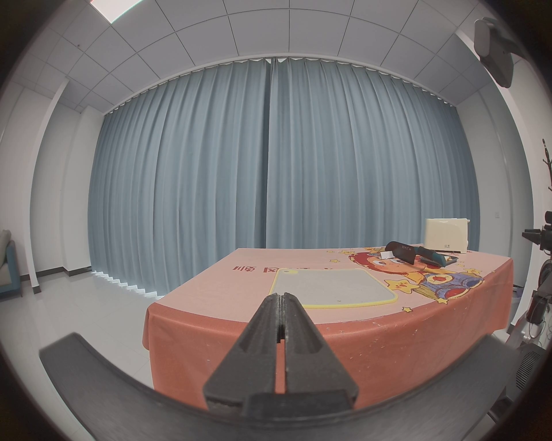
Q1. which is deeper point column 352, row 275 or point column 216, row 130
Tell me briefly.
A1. Point column 216, row 130, by depth.

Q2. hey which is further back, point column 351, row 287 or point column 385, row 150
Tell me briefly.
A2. Point column 385, row 150 is the farther one.

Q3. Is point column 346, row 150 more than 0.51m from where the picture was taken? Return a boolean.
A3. True

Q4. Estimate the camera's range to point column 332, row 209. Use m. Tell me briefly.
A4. That's 1.25m.

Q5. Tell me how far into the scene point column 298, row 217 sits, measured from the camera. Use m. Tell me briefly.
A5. Roughly 1.26m.

